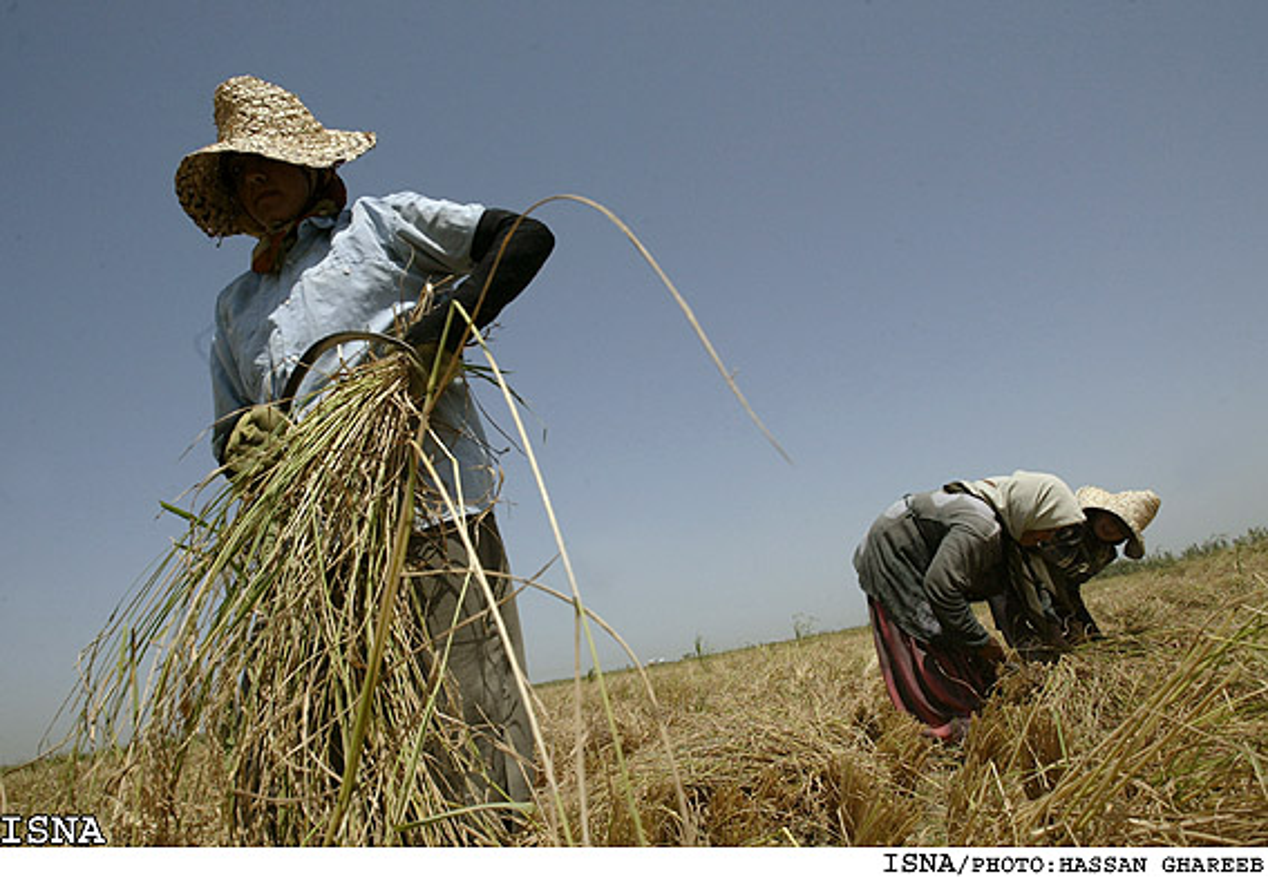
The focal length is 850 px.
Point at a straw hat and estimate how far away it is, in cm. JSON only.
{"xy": [262, 137], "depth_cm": 183.7}
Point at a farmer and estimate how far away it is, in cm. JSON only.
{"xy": [379, 298], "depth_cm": 177.4}
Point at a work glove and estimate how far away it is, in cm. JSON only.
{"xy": [253, 448], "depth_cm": 150.6}
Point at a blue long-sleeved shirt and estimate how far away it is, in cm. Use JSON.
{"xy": [352, 298], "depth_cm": 174.2}
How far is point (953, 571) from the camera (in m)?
2.732
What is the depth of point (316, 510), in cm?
135.7
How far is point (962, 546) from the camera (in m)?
2.750
